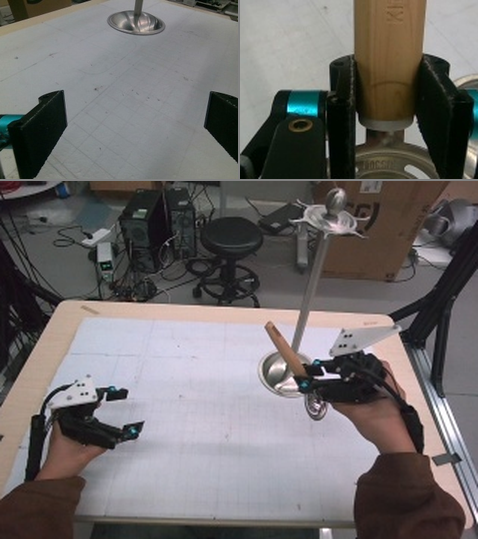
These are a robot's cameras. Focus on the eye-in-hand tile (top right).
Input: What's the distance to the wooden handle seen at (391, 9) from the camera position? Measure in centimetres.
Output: 8.9 centimetres
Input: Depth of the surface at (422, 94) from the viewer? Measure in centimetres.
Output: 9.9 centimetres
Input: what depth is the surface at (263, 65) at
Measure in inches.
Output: 13.4 inches
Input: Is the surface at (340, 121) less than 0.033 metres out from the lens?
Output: nope
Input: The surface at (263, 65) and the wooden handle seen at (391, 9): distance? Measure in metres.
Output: 0.280 metres
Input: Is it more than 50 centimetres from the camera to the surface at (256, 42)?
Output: nope
